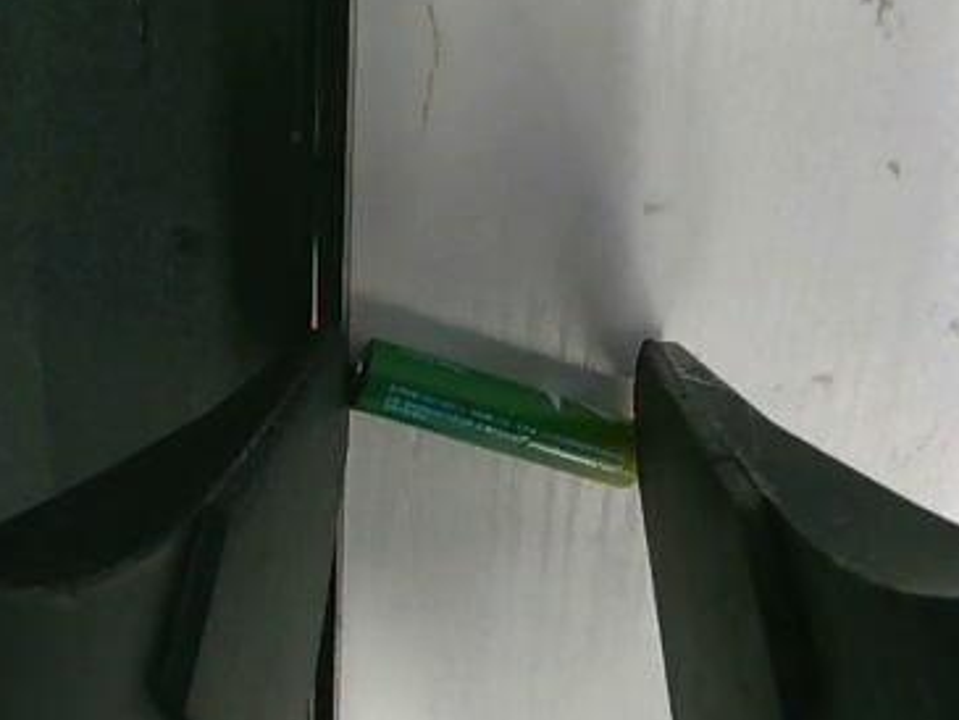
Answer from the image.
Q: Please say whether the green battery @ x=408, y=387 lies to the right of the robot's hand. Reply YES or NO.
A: NO
